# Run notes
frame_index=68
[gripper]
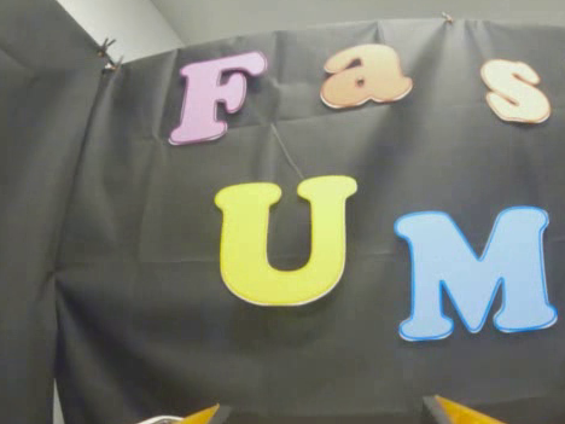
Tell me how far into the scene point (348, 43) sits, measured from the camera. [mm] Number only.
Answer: 1204
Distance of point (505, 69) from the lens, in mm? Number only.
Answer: 998
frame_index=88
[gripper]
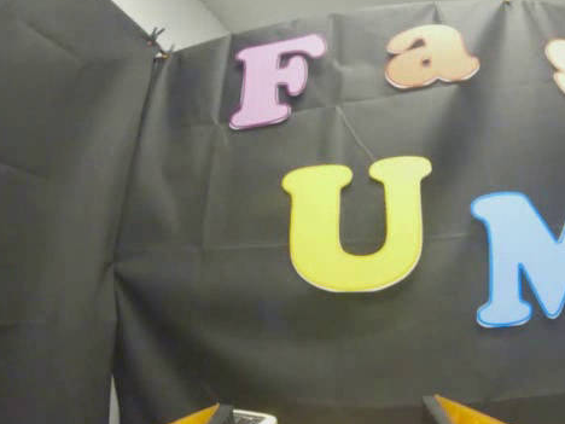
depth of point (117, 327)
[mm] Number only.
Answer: 1006
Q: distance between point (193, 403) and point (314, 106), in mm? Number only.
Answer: 989
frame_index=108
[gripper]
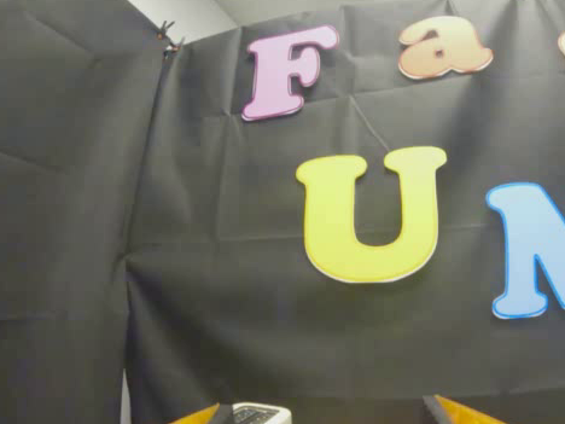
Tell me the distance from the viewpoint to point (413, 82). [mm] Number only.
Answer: 966
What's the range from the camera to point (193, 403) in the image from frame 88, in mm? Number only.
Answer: 884
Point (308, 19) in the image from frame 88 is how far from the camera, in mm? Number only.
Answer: 1281
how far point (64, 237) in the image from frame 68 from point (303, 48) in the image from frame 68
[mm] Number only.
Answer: 1053
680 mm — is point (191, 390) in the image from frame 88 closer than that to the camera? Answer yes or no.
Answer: No
